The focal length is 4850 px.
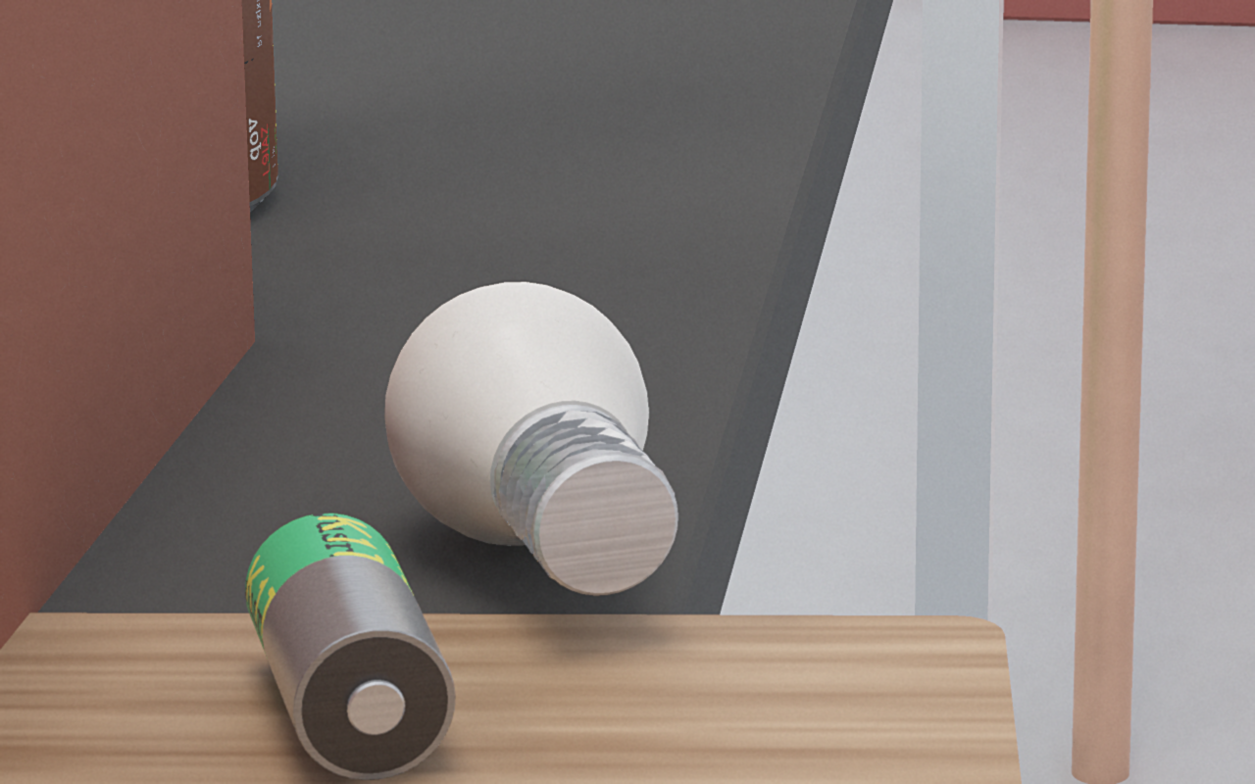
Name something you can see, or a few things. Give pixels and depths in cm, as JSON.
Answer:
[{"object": "battery", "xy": [349, 647], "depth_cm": 75.8}]

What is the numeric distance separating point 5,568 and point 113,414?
2.42 inches

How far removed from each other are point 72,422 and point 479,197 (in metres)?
0.212

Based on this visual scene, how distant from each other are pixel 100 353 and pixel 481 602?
0.084 meters

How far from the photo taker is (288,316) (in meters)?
0.974

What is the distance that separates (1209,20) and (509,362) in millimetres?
2730

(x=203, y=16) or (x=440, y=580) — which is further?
(x=203, y=16)

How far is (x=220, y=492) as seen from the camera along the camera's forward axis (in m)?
0.886

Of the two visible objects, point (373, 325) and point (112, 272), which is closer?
point (112, 272)

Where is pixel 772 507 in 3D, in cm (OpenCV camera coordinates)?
(7.9, 6.3, 265.9)

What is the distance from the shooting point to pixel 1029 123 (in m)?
3.301

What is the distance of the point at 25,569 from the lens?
82.7cm

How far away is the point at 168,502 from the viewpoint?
882mm

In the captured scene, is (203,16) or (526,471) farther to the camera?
(203,16)

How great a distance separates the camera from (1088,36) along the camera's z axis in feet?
11.462

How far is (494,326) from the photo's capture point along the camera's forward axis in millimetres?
836

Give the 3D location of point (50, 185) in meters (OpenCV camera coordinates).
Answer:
(-0.098, -0.035, 0.827)

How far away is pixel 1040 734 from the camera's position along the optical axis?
93.66 inches
